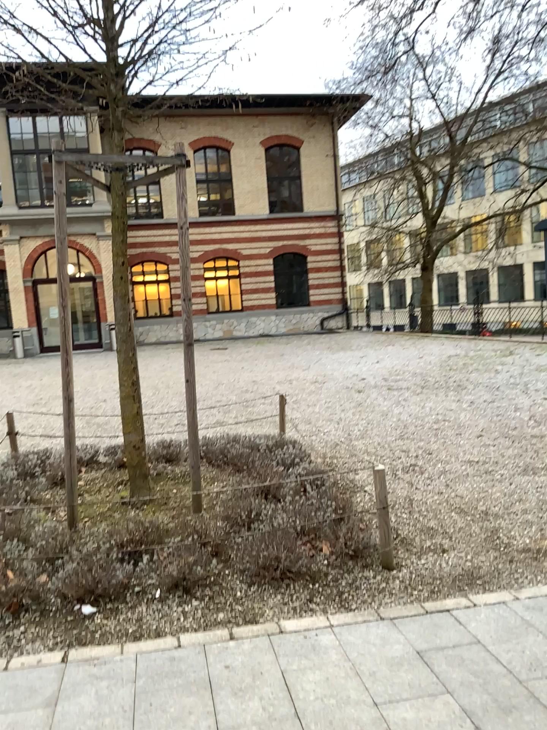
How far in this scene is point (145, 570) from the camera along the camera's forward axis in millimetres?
3326

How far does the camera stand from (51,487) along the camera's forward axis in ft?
14.5

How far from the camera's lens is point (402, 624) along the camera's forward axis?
2.85 meters

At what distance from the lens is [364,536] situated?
3697 mm

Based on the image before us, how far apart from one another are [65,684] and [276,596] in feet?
3.73

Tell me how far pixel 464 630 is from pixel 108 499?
253 cm

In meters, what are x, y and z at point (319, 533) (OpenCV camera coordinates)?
(0.29, 1.09, 3.74)

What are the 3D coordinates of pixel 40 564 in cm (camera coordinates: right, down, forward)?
(-129, 115, 335)

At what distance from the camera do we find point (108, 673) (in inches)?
100

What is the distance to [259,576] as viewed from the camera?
3.43 m

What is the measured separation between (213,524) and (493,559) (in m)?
1.68

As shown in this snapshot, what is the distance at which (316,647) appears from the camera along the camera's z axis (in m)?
2.68

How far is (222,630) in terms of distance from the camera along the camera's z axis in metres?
2.89

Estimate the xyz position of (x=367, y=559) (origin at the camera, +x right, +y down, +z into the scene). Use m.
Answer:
(0.56, 1.19, 3.56)

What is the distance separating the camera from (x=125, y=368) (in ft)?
14.5
